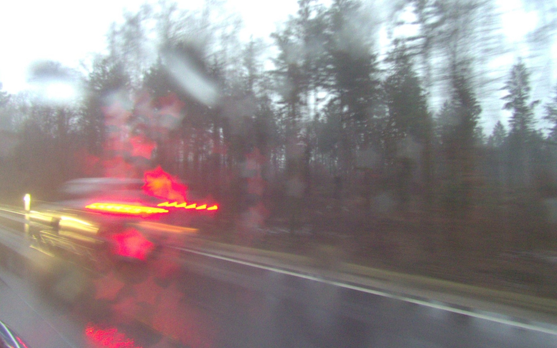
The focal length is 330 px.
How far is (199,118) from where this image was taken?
1014 inches

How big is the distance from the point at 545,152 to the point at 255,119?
2472cm

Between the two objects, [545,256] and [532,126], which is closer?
[545,256]

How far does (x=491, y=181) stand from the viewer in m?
13.9

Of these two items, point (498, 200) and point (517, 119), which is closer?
point (498, 200)

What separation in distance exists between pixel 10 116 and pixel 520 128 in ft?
227

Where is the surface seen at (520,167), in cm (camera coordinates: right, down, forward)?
(1278, -34, 1746)

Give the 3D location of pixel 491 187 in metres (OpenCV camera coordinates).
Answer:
(9.00, 0.56, 13.95)

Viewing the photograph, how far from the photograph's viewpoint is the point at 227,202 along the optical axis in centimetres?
446

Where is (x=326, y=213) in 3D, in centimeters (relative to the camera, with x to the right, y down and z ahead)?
(173, 141, 1192)

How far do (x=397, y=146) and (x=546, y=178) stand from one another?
26.0 ft

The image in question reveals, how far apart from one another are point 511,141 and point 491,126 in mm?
4936

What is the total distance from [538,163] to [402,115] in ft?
24.3

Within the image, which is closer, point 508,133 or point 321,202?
point 321,202

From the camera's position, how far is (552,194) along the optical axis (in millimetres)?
14895

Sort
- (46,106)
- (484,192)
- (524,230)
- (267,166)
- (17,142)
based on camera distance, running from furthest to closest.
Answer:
(17,142) > (46,106) > (267,166) > (524,230) > (484,192)

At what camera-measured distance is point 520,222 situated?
17.2m

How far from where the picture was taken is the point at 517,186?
57.2 ft

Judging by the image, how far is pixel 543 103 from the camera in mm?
15479

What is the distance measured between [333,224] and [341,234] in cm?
46

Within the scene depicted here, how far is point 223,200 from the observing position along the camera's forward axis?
4.49 meters

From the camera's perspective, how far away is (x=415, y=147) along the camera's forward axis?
12.2 metres

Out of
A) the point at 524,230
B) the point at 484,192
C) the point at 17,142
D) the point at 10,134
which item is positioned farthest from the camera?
the point at 17,142
